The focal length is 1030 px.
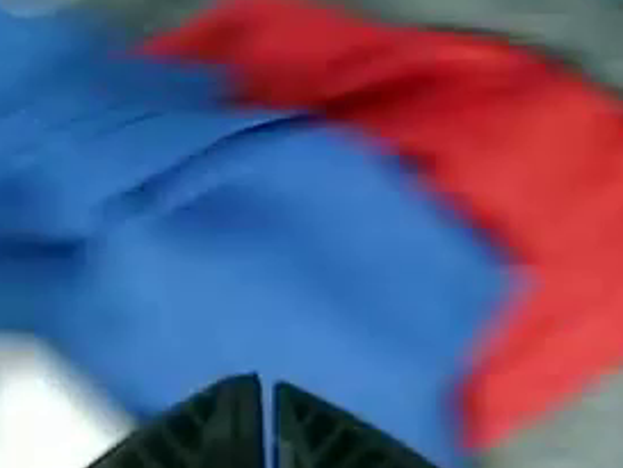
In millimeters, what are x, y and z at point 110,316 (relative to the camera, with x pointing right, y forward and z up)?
(-40, 207, -17)

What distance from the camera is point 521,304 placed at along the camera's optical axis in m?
0.232

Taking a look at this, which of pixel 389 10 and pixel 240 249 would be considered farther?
pixel 389 10

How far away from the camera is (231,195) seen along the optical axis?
20.0 centimetres

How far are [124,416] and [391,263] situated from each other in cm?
6.4

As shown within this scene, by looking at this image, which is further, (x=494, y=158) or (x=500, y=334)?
(x=500, y=334)

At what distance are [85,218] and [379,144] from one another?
2.36 inches

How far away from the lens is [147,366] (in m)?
0.208

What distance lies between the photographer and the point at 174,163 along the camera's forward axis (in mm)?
193

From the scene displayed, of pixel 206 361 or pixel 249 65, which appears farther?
pixel 249 65

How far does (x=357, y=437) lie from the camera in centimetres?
11.9

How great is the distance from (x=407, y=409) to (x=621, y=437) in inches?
2.46

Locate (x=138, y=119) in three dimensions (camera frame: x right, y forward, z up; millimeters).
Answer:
(-32, 191, 21)

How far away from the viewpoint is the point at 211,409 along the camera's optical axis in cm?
12.4

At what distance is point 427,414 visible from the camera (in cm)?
21.9

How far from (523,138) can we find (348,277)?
0.156 feet

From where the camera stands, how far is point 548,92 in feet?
0.714

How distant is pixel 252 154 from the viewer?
19.8cm

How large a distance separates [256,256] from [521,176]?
58 millimetres

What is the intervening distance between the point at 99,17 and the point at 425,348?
111 mm

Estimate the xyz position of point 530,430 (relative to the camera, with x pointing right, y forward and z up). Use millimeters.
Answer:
(53, 249, -47)
